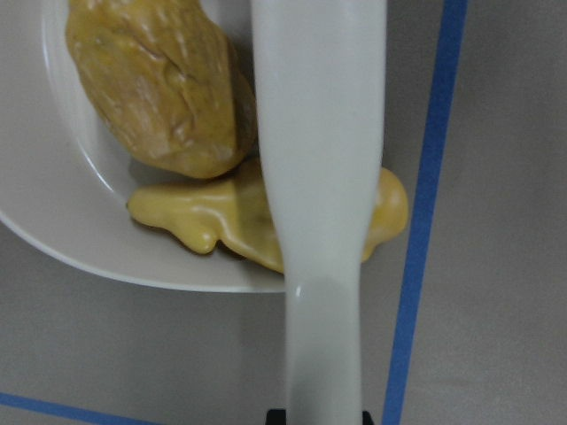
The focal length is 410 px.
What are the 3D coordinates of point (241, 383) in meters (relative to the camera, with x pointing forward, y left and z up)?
(0.239, 0.025, -0.101)

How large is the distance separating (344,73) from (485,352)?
0.17 metres

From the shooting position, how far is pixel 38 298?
9.75 inches

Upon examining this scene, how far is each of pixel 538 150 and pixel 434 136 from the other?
0.05 metres

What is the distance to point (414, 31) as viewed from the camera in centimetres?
18.0

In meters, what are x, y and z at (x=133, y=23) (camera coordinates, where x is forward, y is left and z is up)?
(0.150, 0.055, 0.069)

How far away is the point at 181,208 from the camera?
0.19 m

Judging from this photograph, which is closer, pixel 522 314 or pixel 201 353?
pixel 522 314

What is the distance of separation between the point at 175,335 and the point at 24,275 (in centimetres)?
9.9

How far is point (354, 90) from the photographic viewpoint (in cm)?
11.5

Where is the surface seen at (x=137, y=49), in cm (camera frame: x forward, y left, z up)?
(15.1, 5.4, 6.0)

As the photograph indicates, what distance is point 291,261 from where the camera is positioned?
4.98 inches

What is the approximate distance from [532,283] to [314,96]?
156mm

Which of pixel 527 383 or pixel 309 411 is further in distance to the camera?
pixel 527 383

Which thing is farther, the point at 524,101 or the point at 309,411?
the point at 524,101

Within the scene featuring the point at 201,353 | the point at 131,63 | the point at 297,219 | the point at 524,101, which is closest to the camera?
the point at 297,219

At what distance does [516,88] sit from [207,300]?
18.5 cm

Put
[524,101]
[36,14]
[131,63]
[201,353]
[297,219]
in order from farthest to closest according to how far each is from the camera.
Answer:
[201,353] → [36,14] → [524,101] → [131,63] → [297,219]

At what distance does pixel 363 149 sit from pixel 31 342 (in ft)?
0.82

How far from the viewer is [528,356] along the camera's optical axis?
0.21 meters

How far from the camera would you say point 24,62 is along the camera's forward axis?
0.20m

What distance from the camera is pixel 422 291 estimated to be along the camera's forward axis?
0.21 m

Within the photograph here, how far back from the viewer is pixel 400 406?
22.7cm
